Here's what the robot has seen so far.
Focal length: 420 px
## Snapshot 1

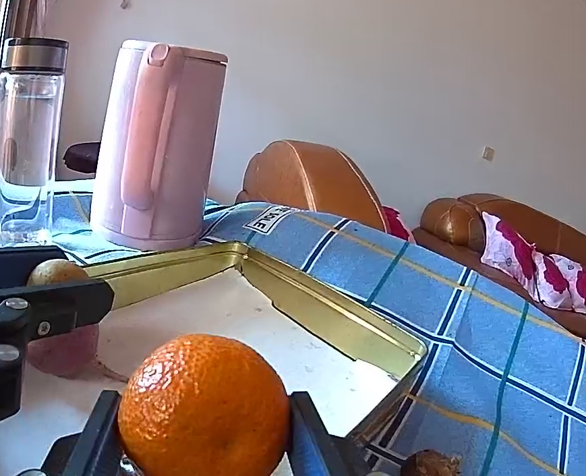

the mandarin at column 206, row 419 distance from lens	9 cm
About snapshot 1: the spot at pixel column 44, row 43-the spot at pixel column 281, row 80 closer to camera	The spot at pixel column 44, row 43
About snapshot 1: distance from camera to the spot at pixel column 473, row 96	256 cm
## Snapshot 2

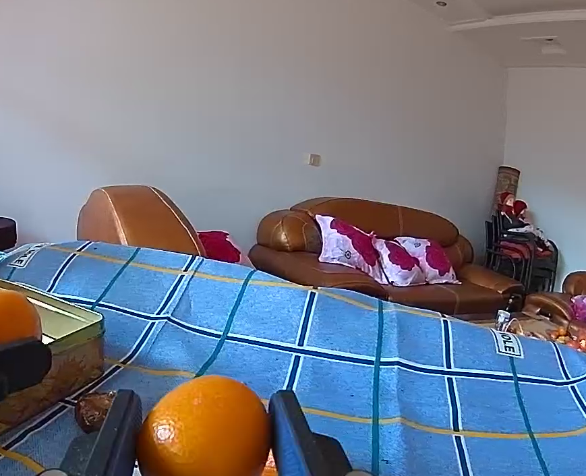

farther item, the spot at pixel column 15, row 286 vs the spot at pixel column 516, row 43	The spot at pixel column 516, row 43
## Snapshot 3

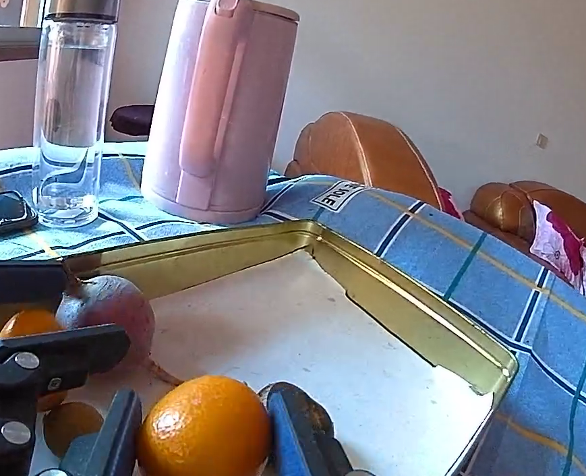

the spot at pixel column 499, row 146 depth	247 cm
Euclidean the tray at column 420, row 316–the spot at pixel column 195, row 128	22 cm
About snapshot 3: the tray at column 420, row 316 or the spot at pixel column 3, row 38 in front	The tray at column 420, row 316
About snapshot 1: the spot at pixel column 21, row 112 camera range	30 cm
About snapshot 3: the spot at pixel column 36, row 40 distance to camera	154 cm
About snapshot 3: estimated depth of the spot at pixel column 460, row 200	261 cm
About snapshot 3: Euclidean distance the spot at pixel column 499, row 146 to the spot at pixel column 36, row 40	273 cm
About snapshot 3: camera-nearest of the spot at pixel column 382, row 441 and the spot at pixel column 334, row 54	The spot at pixel column 382, row 441
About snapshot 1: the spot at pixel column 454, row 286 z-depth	41 cm
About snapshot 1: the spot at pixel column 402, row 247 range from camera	46 cm
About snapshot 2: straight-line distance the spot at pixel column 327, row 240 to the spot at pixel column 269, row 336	221 cm
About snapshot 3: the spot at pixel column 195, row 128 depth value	32 cm
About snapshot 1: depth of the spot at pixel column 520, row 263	218 cm
